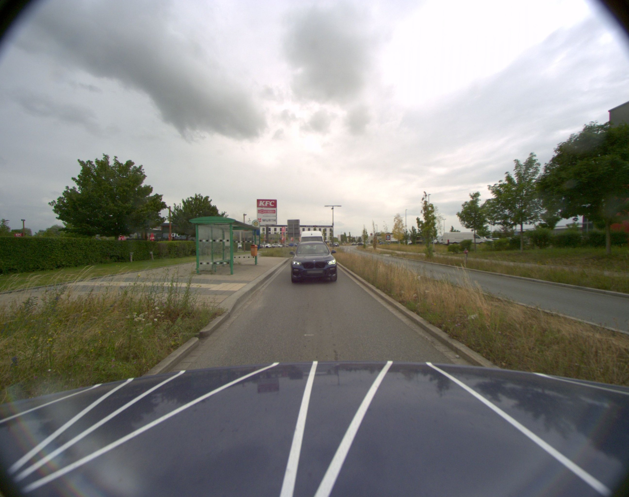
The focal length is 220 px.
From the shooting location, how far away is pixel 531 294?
725 cm

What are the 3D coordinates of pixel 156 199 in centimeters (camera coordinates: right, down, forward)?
(-1020, -326, 1414)

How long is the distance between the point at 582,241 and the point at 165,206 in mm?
33043

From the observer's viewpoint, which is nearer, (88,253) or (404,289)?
(404,289)

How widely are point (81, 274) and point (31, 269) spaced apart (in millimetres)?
1728

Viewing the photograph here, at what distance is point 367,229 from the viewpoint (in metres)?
48.4

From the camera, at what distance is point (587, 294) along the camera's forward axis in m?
7.36

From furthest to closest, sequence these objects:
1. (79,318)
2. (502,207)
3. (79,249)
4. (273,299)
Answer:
(502,207), (79,249), (273,299), (79,318)

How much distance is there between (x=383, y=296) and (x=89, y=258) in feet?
47.7

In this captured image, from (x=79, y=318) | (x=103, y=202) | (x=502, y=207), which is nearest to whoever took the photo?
(x=79, y=318)

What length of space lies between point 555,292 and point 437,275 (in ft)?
13.3

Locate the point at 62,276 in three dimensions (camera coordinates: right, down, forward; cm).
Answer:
(-998, 102, 872)

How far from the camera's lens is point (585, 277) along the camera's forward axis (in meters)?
9.13

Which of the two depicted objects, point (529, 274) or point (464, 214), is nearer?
point (529, 274)

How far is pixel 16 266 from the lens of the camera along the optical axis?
28.0ft

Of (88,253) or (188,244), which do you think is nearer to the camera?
(88,253)

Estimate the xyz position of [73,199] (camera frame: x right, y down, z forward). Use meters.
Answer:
(-12.70, -2.73, 11.61)

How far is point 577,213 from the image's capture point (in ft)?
44.1

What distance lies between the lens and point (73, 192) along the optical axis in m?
11.4

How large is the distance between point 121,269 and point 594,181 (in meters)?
26.3

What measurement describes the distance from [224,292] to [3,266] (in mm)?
8693

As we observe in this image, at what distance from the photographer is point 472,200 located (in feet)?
79.5

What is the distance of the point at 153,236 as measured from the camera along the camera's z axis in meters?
56.0
